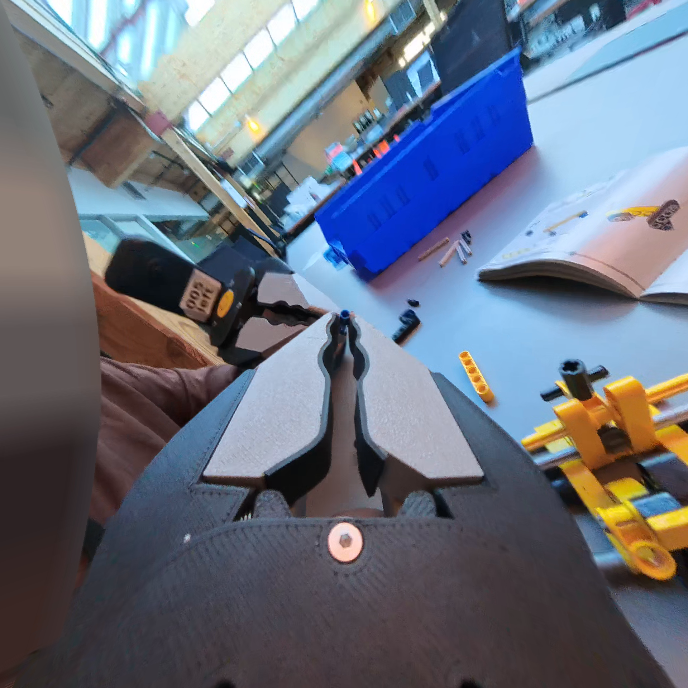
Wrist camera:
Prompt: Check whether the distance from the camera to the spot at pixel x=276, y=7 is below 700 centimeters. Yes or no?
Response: yes

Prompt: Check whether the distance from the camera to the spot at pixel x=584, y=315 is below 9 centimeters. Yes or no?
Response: no

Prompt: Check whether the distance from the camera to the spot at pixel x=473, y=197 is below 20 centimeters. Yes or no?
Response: no

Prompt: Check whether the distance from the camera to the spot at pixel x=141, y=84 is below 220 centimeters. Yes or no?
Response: no

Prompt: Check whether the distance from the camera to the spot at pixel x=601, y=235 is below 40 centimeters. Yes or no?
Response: yes

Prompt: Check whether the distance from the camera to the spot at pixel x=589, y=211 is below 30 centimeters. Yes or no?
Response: yes

